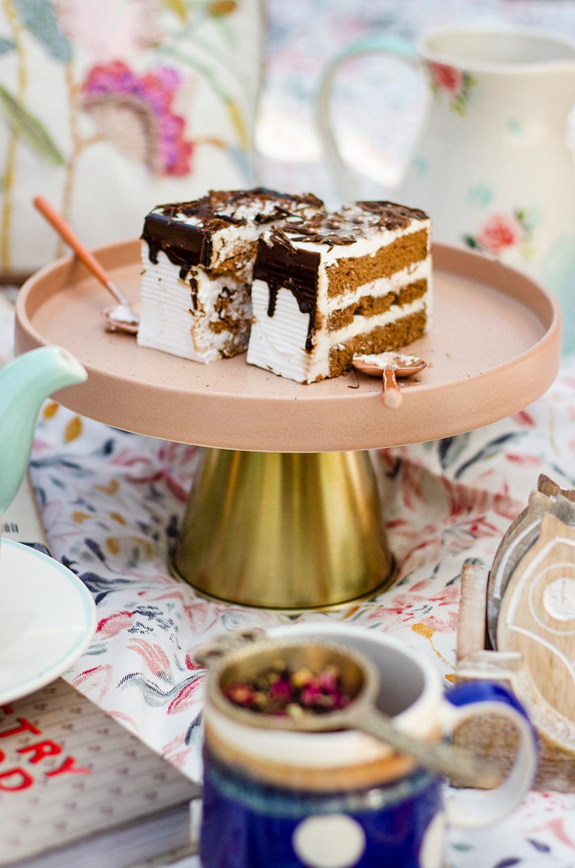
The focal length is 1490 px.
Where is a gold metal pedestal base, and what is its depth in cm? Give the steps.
Position in the image: (283, 530)
Edge pixels: (181, 530), (382, 530)
Size in the image = 382 - 181 = 201 px
Physical size: about 10.6 cm
Distance from the camera = focal length * physical size / size in the image = 1490 * 10.6 / 201 = 78.6 cm
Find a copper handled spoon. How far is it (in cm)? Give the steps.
Position in the image: (114, 312)
Edge pixels: (39, 196), (134, 333)
Size in the image = sqrt((134 - 39)^2 + (333 - 196)^2) = 167 px
Physical size: about 9.3 cm
Distance from the camera = focal length * physical size / size in the image = 1490 * 9.3 / 167 = 83.0 cm
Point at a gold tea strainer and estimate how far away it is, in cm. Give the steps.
Position in the image: (338, 719)
Edge pixels: (200, 649), (499, 777)
Size in the image = sqrt((499 - 200)^2 + (777 - 649)^2) = 325 px
Physical size: about 11.1 cm
Distance from the camera = focal length * physical size / size in the image = 1490 * 11.1 / 325 = 50.9 cm
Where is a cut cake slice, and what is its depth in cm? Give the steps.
Position in the image: (206, 269)
Edge pixels: (158, 349), (257, 187)
Size in the image = sqrt((257 - 158)^2 + (349 - 187)^2) = 190 px
Physical size: about 9.6 cm
Distance from the camera = focal length * physical size / size in the image = 1490 * 9.6 / 190 = 75.3 cm
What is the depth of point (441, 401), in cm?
68.7
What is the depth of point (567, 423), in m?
0.861
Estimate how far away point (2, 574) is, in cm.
65.4
